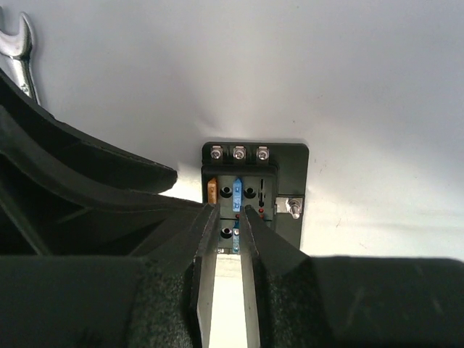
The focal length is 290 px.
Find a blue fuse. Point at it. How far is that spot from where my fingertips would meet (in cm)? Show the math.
Where the fingertips would meet: pixel (223, 210), depth ≈ 14.9 cm
Blue fuse: pixel (237, 184), depth ≈ 17.7 cm
Forward = object depth - fingertip depth = 17.7 - 14.9 = 2.8 cm
Right of the fingertips ≈ 0.8 cm
Down from the fingertips ≈ -1.3 cm
Total distance = sqrt(forward^2 + right^2 + down^2) = sqrt(2.8^2 + 0.8^2 + (-1.3)^2) = 3.2 cm
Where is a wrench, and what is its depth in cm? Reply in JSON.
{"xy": [17, 46], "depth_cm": 17.6}
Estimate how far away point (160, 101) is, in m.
0.185
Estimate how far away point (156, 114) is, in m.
0.188
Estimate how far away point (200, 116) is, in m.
0.187
